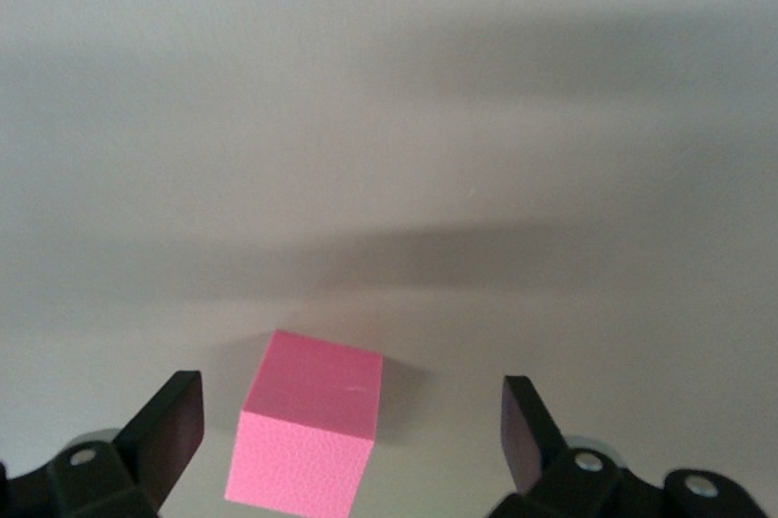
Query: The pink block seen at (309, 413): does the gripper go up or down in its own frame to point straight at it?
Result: down
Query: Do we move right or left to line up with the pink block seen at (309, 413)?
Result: left
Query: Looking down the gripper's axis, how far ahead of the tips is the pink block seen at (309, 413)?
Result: about 5.7 cm
